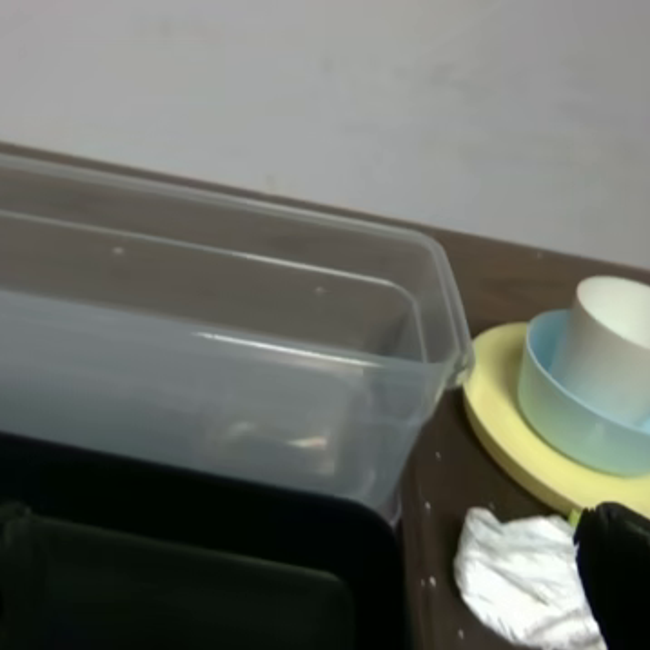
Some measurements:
<question>Would the bowl located at [621, 447] have to move rightward in the picture to reach its centre?</question>
<answer>no</answer>
<question>The bowl located at [621, 447] would vanish from the frame earliest under a pan in which direction, left or right?</question>
<answer>left</answer>
